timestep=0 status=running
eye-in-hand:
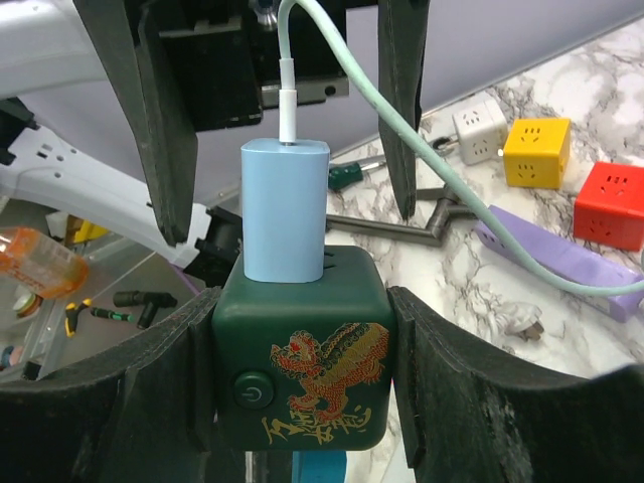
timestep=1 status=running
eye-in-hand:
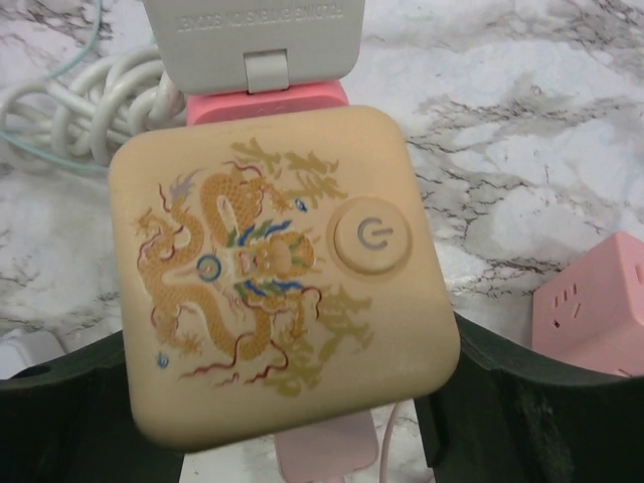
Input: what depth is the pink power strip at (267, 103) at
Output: 10.3 centimeters.
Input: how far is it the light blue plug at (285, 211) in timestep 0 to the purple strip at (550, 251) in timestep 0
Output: 33.6 centimeters.
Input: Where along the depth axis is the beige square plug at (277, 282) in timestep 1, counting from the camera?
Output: 7.0 centimeters.
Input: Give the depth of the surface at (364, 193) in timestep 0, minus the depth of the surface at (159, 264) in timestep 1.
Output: 52.9 centimeters.
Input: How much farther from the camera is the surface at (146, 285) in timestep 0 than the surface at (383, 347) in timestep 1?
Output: 62.6 centimeters.
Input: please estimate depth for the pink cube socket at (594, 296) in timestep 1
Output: 17.8 centimeters.
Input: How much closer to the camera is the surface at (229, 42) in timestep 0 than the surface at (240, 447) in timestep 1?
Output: 5.6 centimeters.
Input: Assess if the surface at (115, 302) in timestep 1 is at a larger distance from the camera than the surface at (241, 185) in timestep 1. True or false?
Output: True.
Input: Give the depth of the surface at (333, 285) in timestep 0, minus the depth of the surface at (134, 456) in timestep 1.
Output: 4.2 centimeters.
